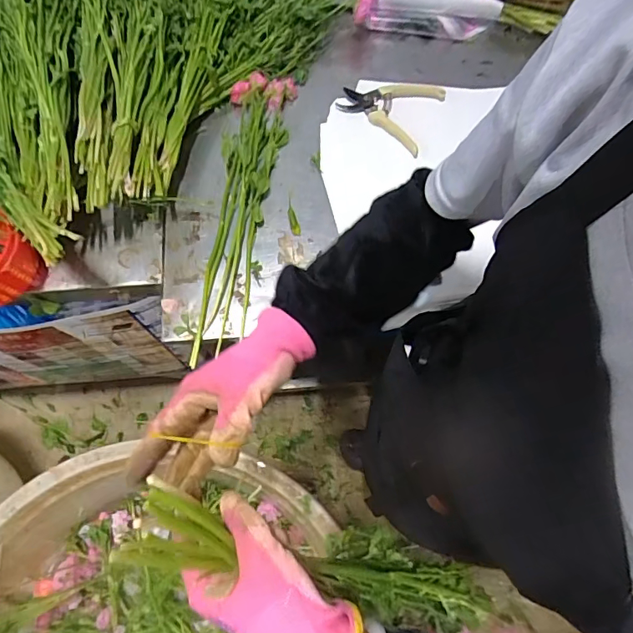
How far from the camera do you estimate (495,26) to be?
0.881 metres

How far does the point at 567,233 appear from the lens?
0.273 meters

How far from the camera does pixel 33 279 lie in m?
0.691

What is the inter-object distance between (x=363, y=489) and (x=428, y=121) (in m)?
0.975

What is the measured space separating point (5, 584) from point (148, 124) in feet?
2.742

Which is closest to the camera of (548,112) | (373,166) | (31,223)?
(548,112)

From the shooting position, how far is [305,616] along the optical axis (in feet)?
0.947

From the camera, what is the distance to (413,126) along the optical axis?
0.791 metres

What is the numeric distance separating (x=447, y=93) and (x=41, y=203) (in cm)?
66.0

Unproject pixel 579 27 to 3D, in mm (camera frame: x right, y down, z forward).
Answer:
(141, -155, 257)

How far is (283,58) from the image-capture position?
0.823 m

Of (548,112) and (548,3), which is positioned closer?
(548,112)

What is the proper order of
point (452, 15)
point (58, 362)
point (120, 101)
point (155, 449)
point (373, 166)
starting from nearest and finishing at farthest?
1. point (155, 449)
2. point (120, 101)
3. point (373, 166)
4. point (452, 15)
5. point (58, 362)

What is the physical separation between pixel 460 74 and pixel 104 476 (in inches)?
37.95

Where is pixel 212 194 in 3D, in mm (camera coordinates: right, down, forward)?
(-166, -195, 761)

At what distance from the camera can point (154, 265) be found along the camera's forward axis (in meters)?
0.717

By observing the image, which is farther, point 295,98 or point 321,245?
point 295,98

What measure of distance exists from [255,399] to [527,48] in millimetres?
876

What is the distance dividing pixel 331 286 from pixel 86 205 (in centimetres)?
42.8

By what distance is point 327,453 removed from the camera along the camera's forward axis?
4.552ft

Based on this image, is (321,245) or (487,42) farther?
(487,42)

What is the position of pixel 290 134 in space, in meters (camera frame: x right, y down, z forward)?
(-0.044, -0.304, 0.796)

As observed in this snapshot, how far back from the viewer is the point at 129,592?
37.02 inches
